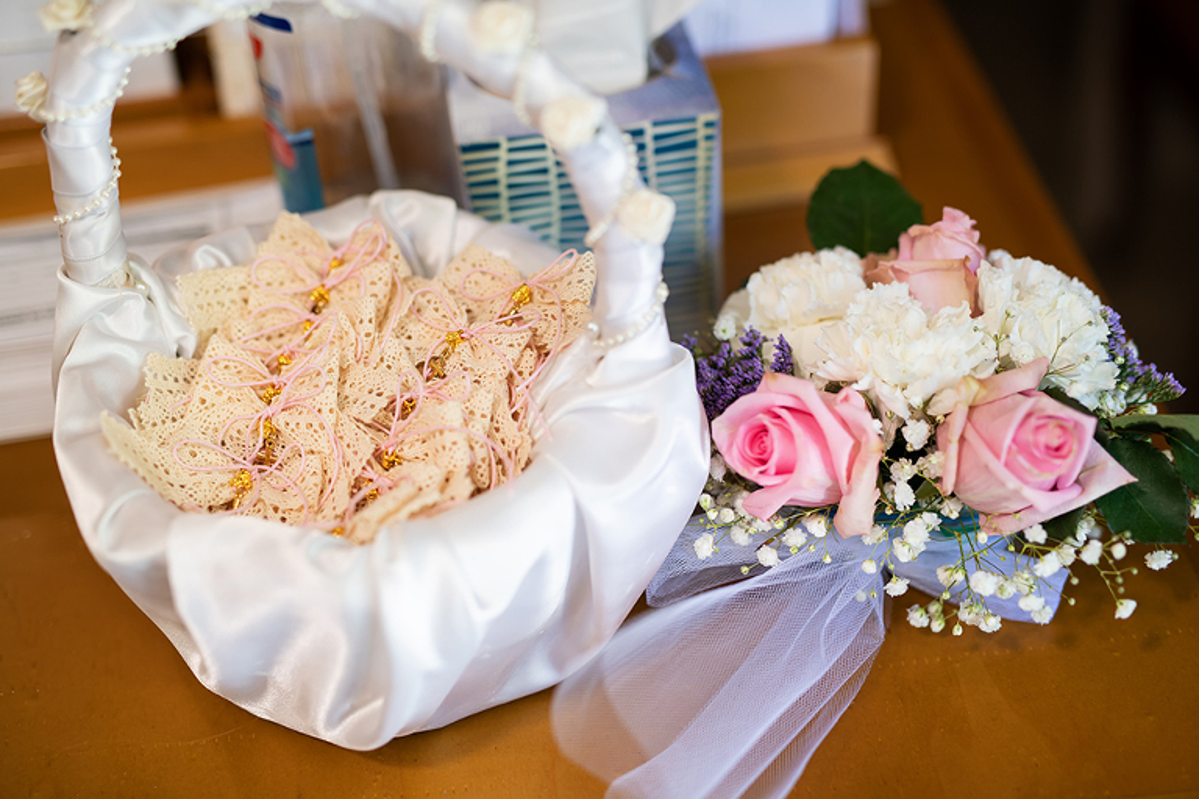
### The surface at <11, 345> farther than the pink rose @ <1021, 453> by? Report lengths in cm.
From the viewpoint, the surface at <11, 345> is farther than the pink rose @ <1021, 453> by approximately 22.2 centimeters.

### Where along the depth axis is the white carnation @ <903, 348>, counting from the camera? Report lengths in cm.
Seen from the camera, the white carnation @ <903, 348> lies at a depth of 47.1 centimeters.

### Please determine whether the surface at <124, 333> is closer to the camera than the green leaf @ <861, 209>.
Yes

### From the camera's point of view, is the surface at <821, 448> more than 100 centimeters away?
No

### Does the surface at <1067, 614> sit beyond the 90 centimeters mark from the camera?
No

### Between the pink rose @ <1021, 453> and the white carnation @ <903, 348>, how far is it? Report lengths in cm.
The actual distance between the white carnation @ <903, 348> and the pink rose @ <1021, 453> is close to 5.5 centimeters.

